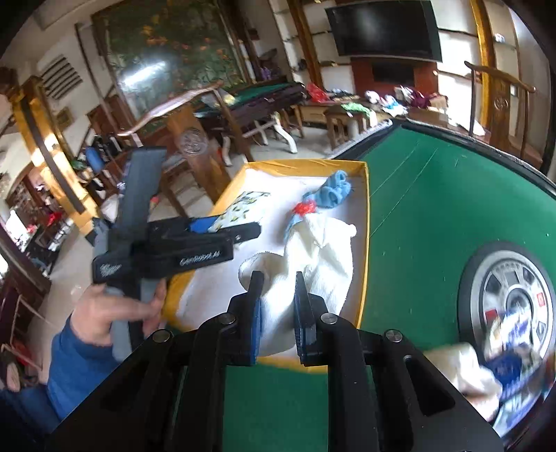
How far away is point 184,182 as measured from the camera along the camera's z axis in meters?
2.268

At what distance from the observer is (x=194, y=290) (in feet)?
0.900

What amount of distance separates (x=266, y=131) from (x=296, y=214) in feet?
8.826

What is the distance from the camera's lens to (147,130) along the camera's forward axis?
2149 mm

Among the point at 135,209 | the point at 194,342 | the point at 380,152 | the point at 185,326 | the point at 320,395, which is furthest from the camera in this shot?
the point at 380,152

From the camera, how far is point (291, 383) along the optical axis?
17.9 centimetres

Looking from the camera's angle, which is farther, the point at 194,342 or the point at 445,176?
the point at 445,176

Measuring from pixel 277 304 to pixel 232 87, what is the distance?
3.430 m

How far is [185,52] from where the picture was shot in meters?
1.982

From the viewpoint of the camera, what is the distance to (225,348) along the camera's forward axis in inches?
2.71

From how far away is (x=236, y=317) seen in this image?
0.264 ft

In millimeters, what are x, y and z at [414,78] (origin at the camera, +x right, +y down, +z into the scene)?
(1457, -1551, 1477)

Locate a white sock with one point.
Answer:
[306, 264]

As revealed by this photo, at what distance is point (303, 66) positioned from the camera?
2.384 m

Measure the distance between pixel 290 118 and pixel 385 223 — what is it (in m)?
2.657

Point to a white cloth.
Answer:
(466,372)

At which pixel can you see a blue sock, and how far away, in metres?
(334, 190), 0.303 metres

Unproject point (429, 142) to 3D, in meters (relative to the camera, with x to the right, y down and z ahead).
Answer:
(0.402, -0.219, 0.419)

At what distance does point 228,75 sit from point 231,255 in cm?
336.4

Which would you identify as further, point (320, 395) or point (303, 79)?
point (303, 79)
